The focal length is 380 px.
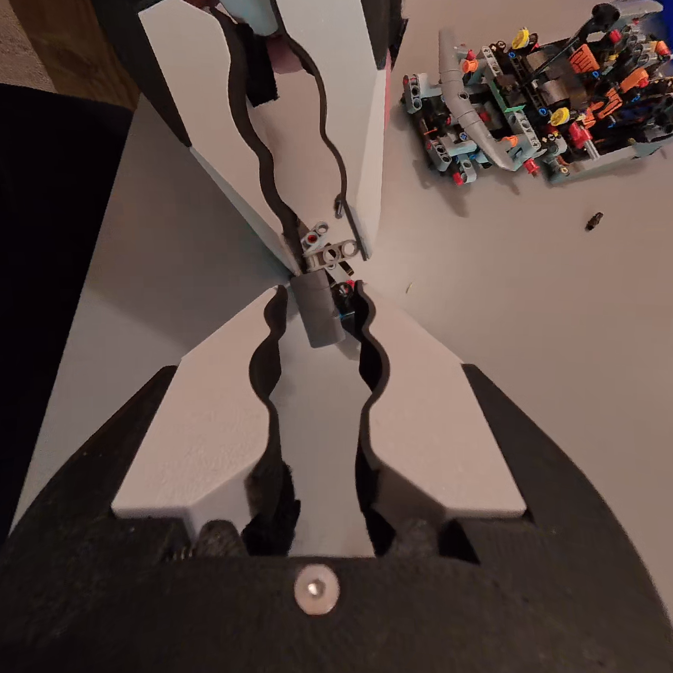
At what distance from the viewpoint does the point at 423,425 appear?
0.259 feet

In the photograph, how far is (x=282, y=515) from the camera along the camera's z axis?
19.8 centimetres

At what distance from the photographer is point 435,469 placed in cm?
7.1

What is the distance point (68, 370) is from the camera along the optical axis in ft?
0.619

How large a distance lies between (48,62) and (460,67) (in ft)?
2.112

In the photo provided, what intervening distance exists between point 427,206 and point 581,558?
24.0 centimetres

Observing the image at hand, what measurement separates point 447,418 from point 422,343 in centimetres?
2.6

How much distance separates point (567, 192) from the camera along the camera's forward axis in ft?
0.974

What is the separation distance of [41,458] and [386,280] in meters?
0.207

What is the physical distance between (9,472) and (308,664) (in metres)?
0.248

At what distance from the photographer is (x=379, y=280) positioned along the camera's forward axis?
0.242 meters

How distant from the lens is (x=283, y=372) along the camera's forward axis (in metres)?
0.215

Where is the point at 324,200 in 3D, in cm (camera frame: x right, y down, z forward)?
(-0.9, -8.9, 24.7)

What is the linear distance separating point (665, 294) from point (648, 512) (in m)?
0.156

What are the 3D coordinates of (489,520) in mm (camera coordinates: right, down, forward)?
(24, 29, 64)

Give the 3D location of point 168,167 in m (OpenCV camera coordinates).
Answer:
(-0.103, -0.104, 0.226)

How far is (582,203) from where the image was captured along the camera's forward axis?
0.297m

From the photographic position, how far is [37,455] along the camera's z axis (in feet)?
0.583
